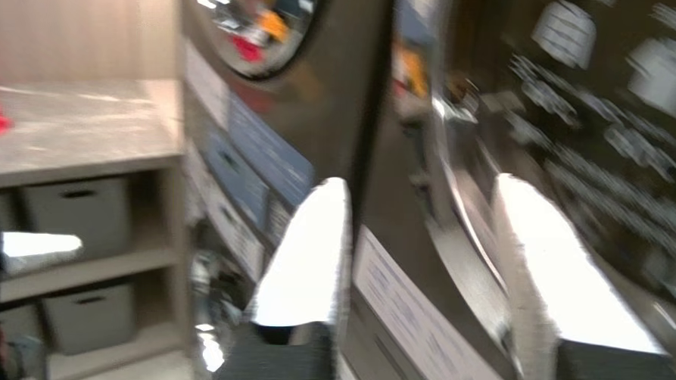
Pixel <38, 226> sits 1.4 m from the camera.
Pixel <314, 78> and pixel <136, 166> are 0.8 m apart.
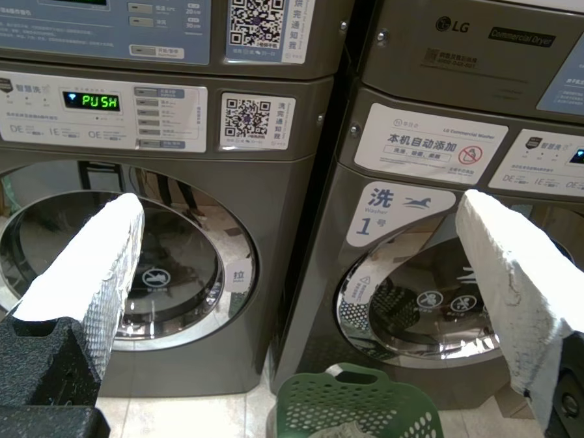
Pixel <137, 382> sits 1.1 m from the camera.
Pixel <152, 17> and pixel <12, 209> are 0.4 m apart.
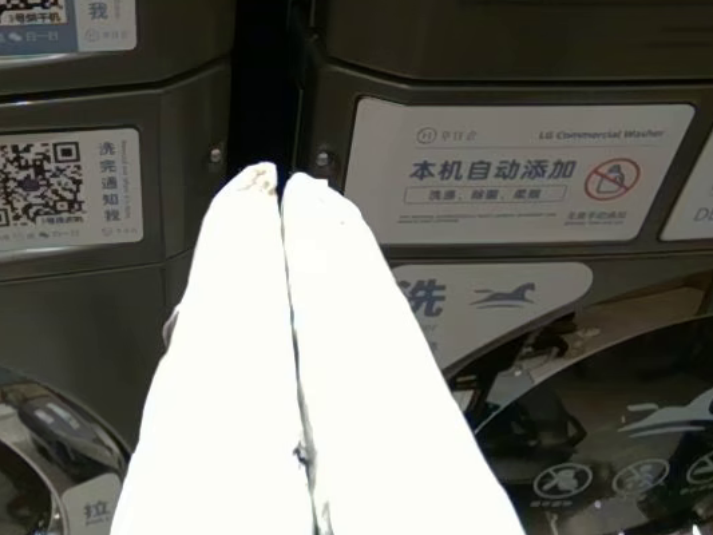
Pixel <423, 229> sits 0.6 m from the camera.
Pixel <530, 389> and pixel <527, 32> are 0.3 m apart.
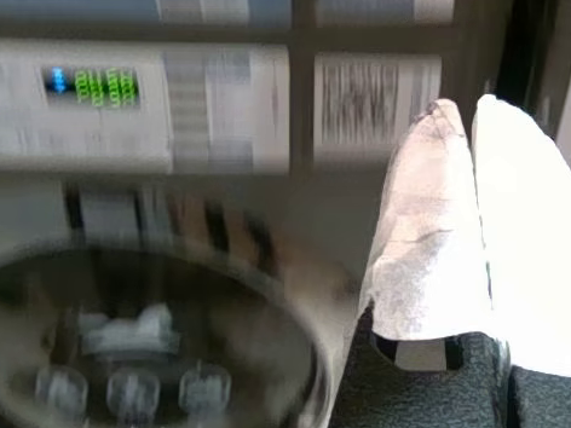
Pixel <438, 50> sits 0.6 m from the camera.
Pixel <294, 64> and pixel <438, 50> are 0.1 m apart.
